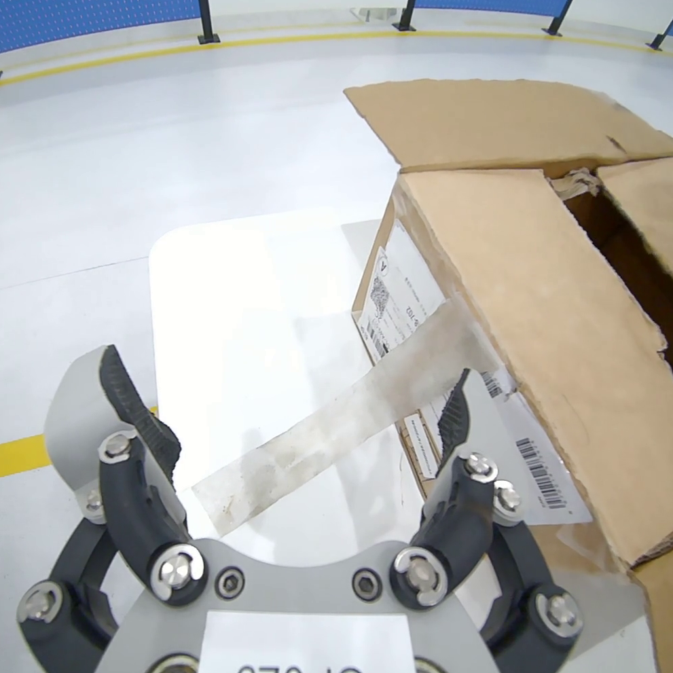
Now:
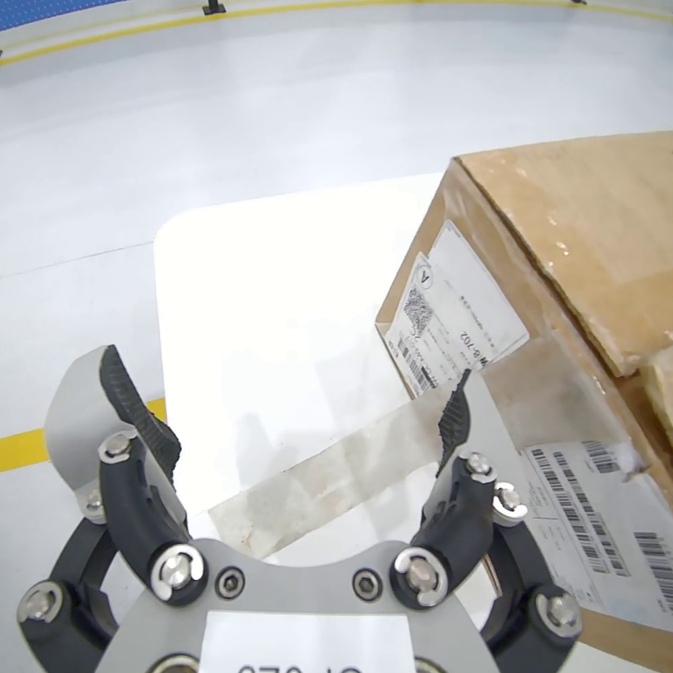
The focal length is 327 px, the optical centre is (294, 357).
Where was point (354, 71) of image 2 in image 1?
[341, 100]
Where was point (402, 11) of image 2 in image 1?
[387, 44]
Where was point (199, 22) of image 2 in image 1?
[194, 50]
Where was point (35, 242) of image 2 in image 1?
[31, 255]
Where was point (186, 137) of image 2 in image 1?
[180, 159]
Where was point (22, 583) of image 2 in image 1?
[8, 591]
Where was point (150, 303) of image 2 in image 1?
[142, 316]
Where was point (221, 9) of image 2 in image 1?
[216, 39]
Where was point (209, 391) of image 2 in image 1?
[196, 382]
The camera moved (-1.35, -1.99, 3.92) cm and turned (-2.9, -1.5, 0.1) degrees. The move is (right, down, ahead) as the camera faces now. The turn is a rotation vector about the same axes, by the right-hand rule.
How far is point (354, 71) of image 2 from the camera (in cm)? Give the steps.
Match in image 1: (341, 100)
Lens distortion: too large to triangulate
Depth ≈ 159.1 cm
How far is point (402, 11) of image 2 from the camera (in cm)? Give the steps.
Match in image 1: (387, 44)
Lens distortion: too large to triangulate
Depth ≈ 190.0 cm
